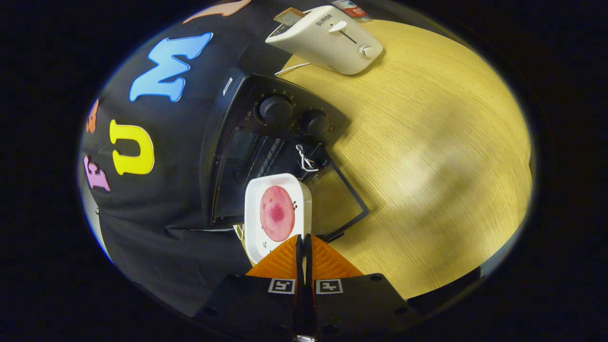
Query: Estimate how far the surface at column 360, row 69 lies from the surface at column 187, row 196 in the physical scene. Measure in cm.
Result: Roughly 92.1 cm.
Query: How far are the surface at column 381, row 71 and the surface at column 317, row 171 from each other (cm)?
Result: Roughly 26.5 cm.
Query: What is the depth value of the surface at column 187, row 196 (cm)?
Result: Roughly 61.2 cm.
